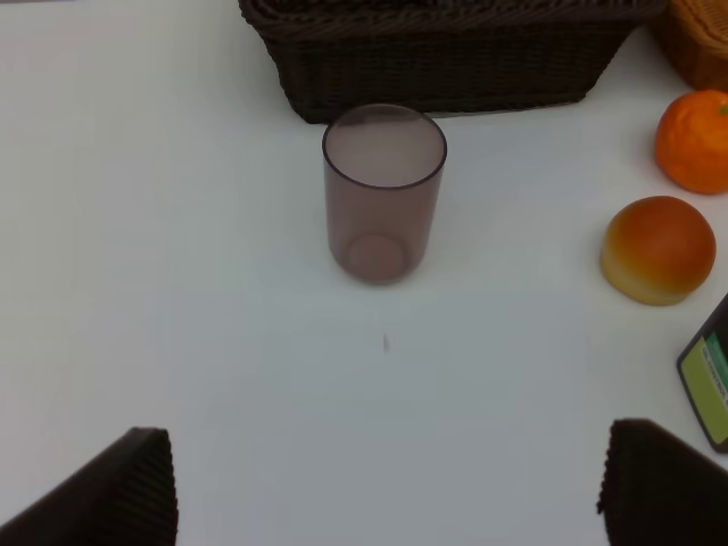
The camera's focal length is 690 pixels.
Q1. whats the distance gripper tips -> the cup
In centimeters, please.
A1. about 24.0 cm

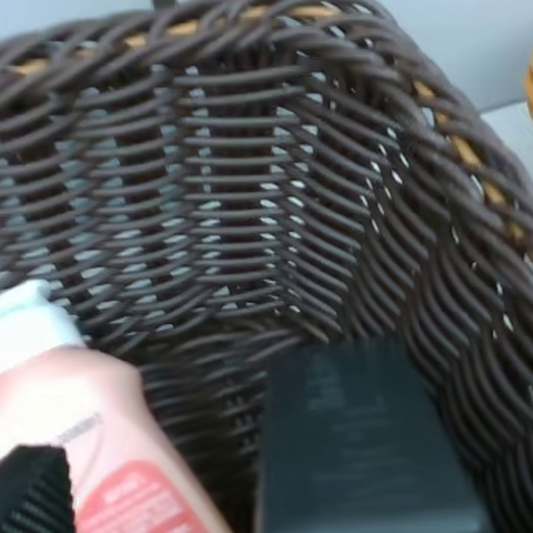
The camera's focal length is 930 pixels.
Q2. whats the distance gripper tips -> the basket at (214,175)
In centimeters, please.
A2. about 12.5 cm

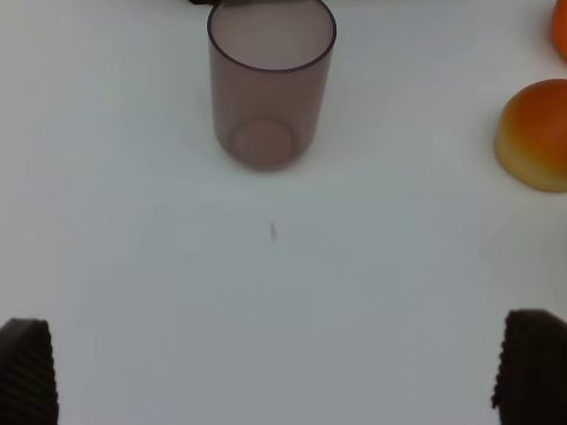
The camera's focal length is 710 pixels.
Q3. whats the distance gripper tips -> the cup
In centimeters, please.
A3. about 24.0 cm

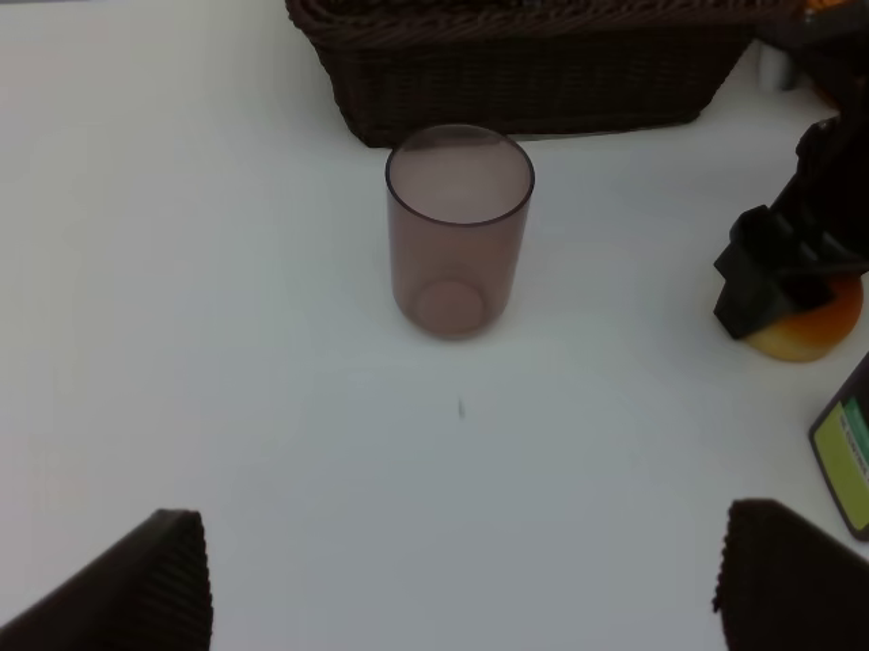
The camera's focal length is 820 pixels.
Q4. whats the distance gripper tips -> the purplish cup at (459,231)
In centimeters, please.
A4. about 24.1 cm

